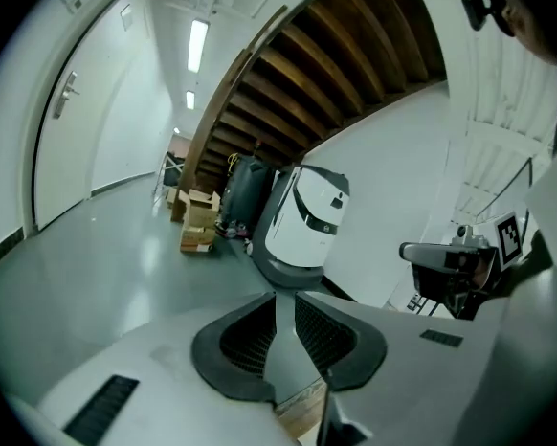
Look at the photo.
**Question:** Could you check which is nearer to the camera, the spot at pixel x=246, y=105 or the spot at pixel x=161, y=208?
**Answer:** The spot at pixel x=246, y=105

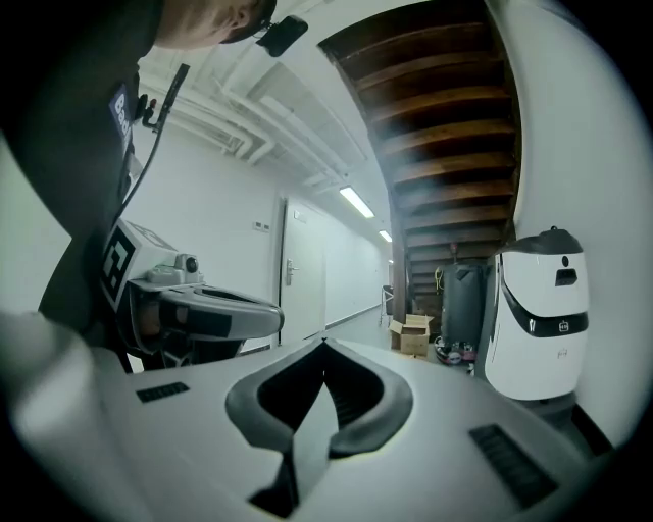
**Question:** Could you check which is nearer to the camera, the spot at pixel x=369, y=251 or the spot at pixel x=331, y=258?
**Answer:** The spot at pixel x=331, y=258

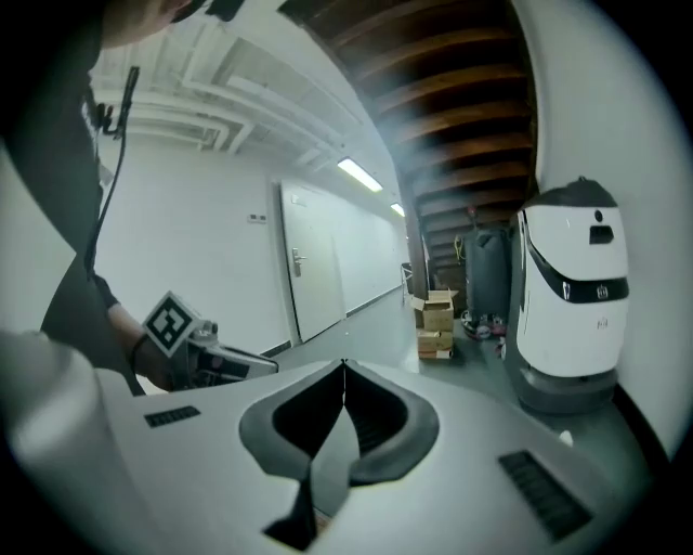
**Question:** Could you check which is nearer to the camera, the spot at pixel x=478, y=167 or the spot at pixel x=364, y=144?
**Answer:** The spot at pixel x=478, y=167

